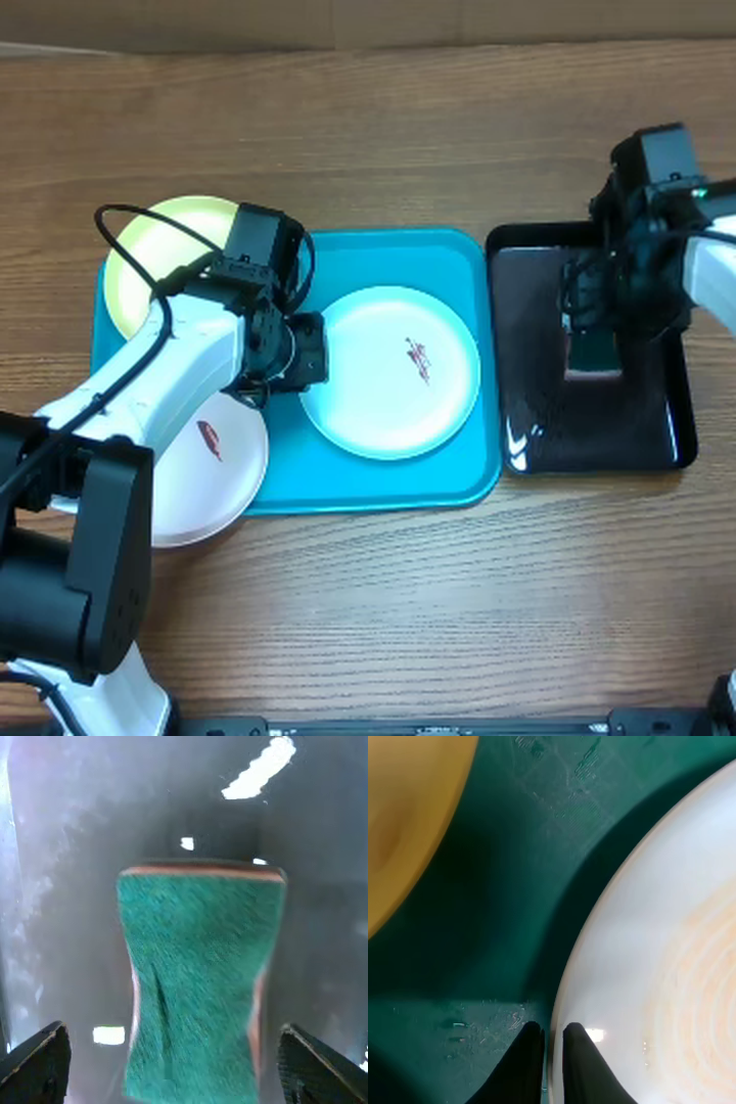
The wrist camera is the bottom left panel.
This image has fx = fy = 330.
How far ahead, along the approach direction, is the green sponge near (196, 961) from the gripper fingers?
about 0.025 metres

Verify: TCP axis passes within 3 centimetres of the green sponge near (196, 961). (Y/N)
Y

